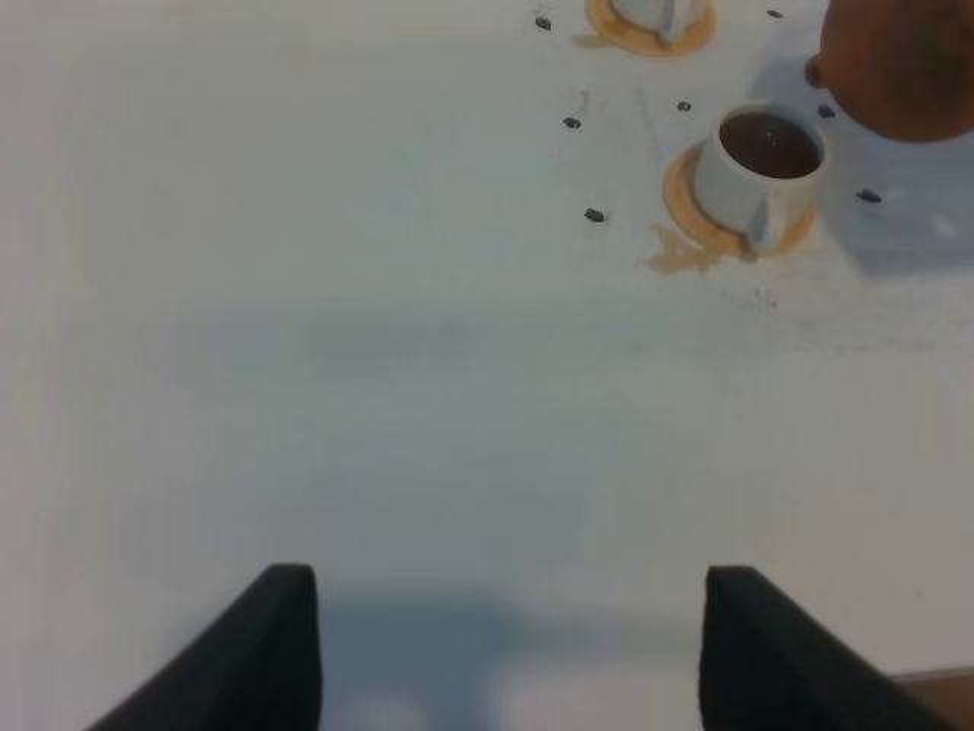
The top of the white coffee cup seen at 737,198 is 0.043 m above the table.
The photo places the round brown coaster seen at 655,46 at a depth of 0.513 m.
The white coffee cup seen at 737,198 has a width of 0.055 m.
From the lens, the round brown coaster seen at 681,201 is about 0.451 m away.
